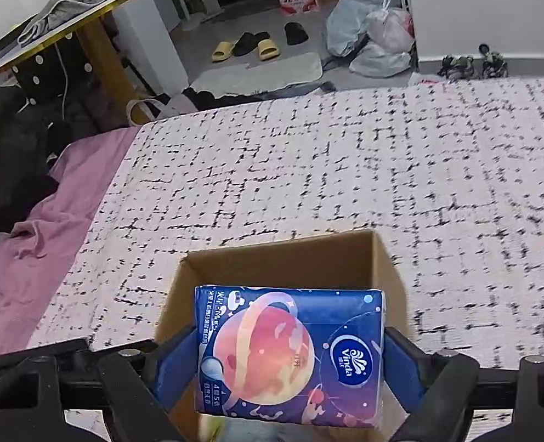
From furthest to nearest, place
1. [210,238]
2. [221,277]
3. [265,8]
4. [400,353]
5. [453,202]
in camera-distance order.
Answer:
[265,8] → [210,238] → [453,202] → [221,277] → [400,353]

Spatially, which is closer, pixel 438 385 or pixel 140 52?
pixel 438 385

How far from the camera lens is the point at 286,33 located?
6.656 feet

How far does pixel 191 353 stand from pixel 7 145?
73.8 cm

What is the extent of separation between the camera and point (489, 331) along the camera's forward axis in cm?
28.6

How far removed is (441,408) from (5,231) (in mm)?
812

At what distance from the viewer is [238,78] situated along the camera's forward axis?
72.84 inches

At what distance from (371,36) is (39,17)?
1.18 metres

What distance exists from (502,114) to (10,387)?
1.837 feet

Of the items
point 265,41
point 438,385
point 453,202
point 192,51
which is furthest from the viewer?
point 192,51

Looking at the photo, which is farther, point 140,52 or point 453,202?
point 140,52

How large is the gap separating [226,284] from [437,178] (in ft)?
0.85

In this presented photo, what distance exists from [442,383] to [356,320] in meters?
0.04

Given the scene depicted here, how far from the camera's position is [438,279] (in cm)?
33.9

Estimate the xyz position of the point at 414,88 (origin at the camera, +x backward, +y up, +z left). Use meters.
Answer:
(-0.565, 0.200, -0.211)

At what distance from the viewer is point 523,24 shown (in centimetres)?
116.2

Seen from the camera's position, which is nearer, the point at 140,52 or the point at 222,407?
the point at 222,407

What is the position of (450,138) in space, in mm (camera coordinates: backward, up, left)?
(-470, 105, -222)

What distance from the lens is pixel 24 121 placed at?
70.1 cm

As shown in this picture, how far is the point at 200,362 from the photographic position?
0.12 meters

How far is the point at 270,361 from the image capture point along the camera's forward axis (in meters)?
0.12

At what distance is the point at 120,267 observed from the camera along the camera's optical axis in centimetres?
47.1

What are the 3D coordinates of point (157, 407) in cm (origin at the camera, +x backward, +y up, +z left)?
(-6.9, -3.5, 2.2)
